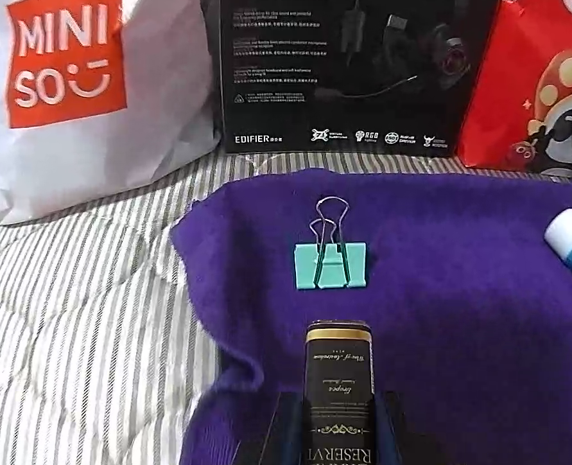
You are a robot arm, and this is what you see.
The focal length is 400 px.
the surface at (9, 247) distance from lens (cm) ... 27.3
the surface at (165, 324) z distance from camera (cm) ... 22.2
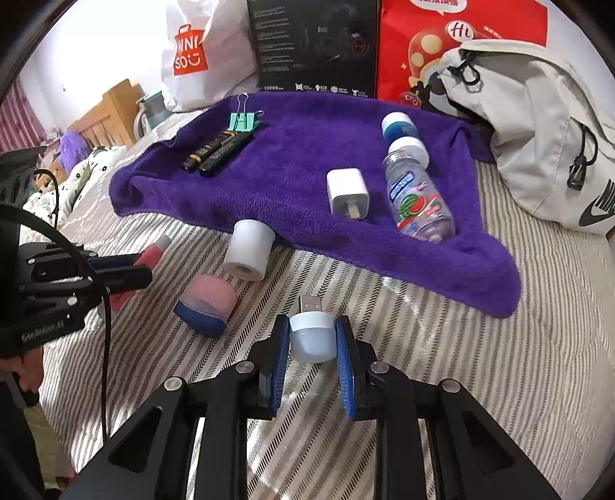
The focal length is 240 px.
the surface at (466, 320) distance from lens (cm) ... 12.8
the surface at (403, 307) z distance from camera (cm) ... 13.8
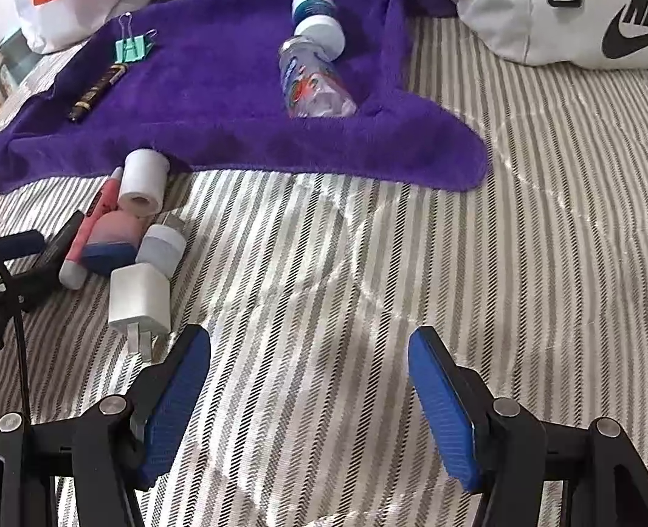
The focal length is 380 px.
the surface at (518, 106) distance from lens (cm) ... 21.3
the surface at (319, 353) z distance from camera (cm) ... 16.1
